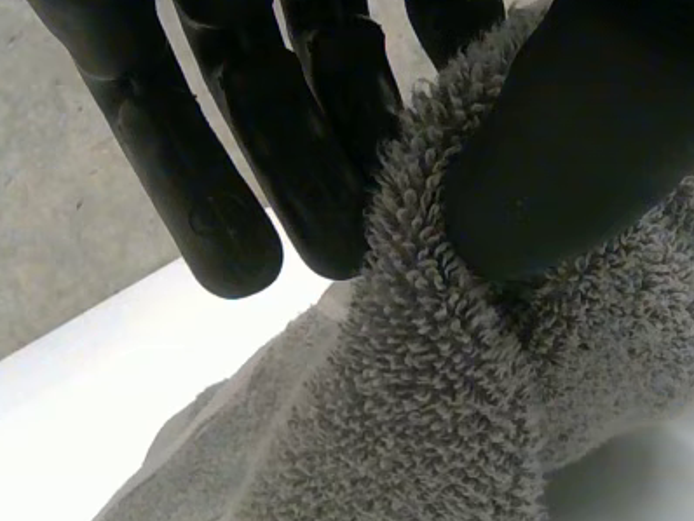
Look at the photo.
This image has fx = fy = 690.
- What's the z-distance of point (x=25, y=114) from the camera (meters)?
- 0.706 metres
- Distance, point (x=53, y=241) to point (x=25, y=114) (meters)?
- 0.129 metres
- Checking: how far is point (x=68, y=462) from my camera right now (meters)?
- 0.465 metres
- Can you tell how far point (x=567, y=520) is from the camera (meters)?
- 0.239 metres
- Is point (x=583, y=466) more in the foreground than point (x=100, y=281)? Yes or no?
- yes
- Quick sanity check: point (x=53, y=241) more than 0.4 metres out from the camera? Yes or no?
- yes
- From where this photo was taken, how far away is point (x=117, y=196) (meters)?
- 0.752 metres
